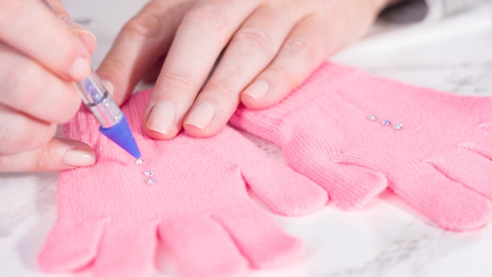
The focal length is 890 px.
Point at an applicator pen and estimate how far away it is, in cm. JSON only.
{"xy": [108, 114], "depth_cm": 38.4}
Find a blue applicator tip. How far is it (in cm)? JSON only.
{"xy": [123, 137], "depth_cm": 39.5}
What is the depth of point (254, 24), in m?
0.482
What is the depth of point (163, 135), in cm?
42.2
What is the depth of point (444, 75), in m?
0.489
